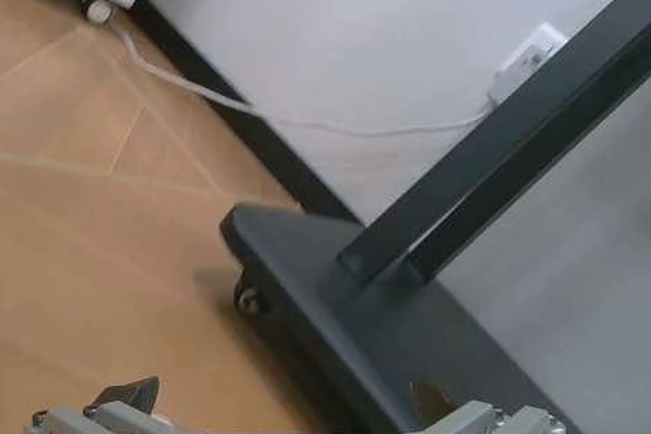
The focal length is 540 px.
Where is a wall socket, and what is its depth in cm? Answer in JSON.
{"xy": [545, 41], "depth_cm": 72.7}
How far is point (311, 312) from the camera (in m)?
0.421
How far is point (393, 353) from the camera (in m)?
0.457
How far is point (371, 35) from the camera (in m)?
0.863
